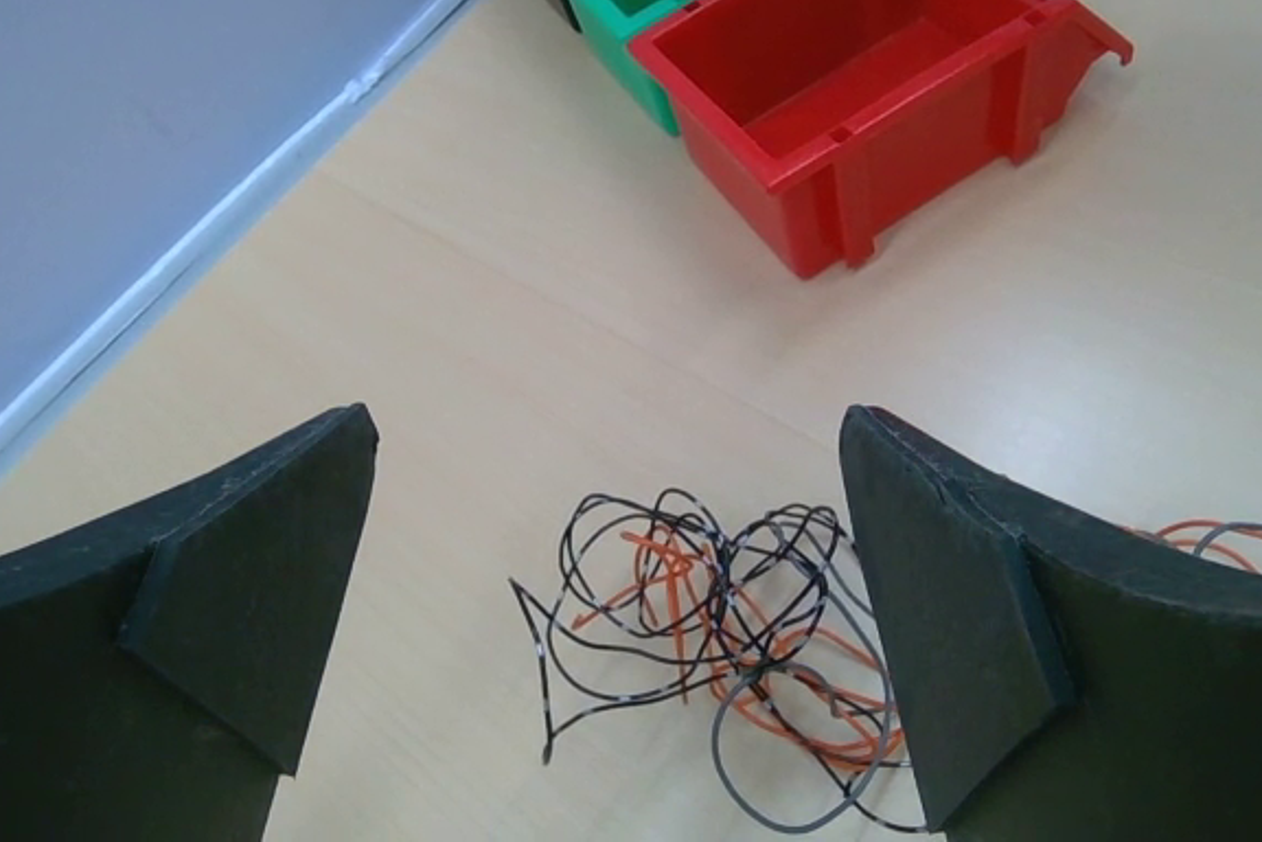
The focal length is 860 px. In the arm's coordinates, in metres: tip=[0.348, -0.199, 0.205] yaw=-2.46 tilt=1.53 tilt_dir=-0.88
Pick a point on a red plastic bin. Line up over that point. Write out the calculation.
Red plastic bin: at (868, 64)
Where the gripper would land: (779, 668)
Error right in the picture: about 0.075 m
Error up in the picture: about 0.296 m
Picture right, in the arm's axes = (cos(yaw), sin(yaw)) = (cos(-2.46), sin(-2.46)) = (-0.777, -0.630)
Picture up, in the arm's axes = (-sin(yaw), cos(yaw)) = (0.630, -0.777)
Move = error right * picture right + error up * picture up = 0.075 * (-0.777, -0.630) + 0.296 * (0.630, -0.777) = (0.128, -0.277) m
Target = tip + move = (0.348, -0.199) + (0.128, -0.277) = (0.476, -0.476) m
Length of the move = sqrt(0.128^2 + (-0.277)^2) = 0.305 m
Lined up to begin with (within 0.02 m)? 0.305 >= 0.02, so no
